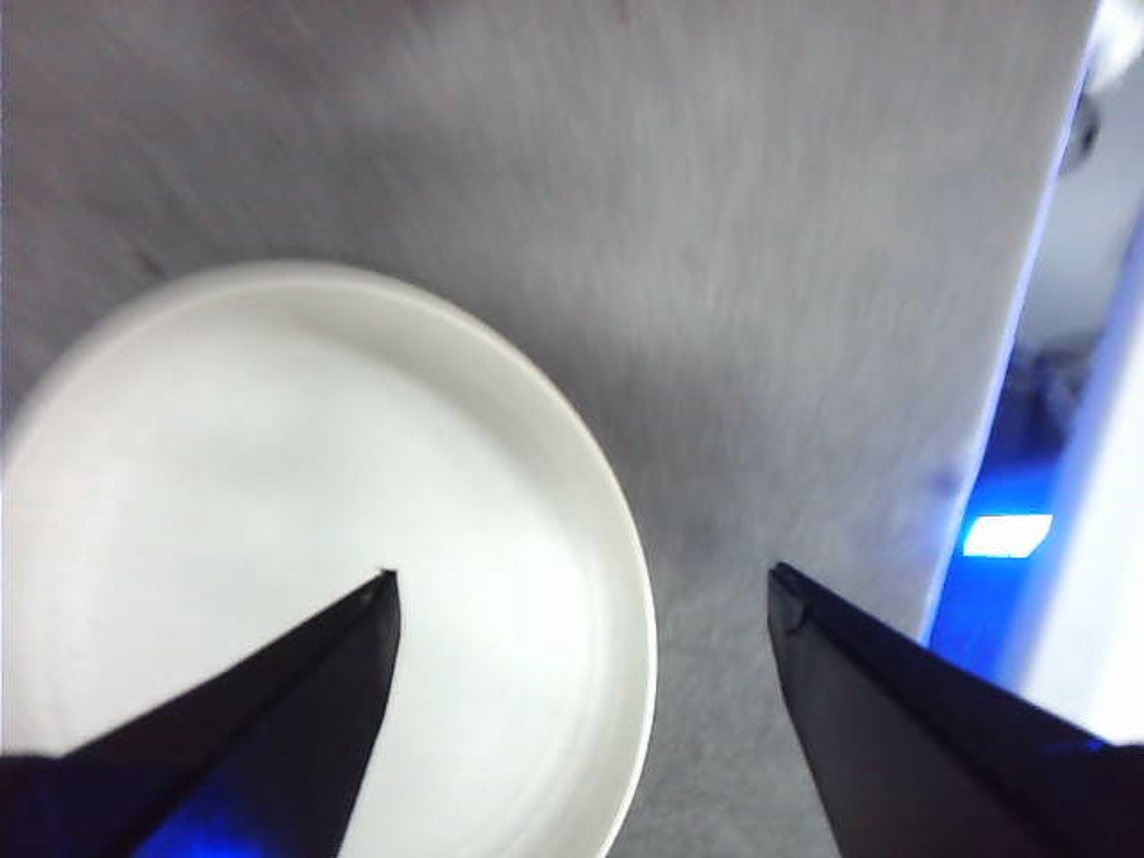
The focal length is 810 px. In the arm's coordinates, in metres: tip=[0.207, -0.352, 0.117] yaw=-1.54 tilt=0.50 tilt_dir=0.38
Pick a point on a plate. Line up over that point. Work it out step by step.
Plate: pixel (276, 429)
Going straight down, the gripper lands at: (654, 561)
Offset right in the picture ≈ -0.118 m
Offset up in the picture ≈ 0.042 m
Picture right, in the arm's axes = (cos(yaw), sin(yaw)) = (cos(-1.54), sin(-1.54)) = (0.031, -1.000)
Picture up, in the arm's axes = (-sin(yaw), cos(yaw)) = (1.000, 0.031)
Move = offset right × picture right + offset up × picture up = -0.118 × (0.031, -1.000) + 0.042 × (1.000, 0.031) = (0.038, 0.119) m
New position = tip + move = (0.207, -0.352) + (0.038, 0.119) = (0.245, -0.233) m
Distance to move = √(0.038² + 0.119²) = 0.125 m
Already lined up (within 0.02 m)? 0.125 ≥ 0.02, so no
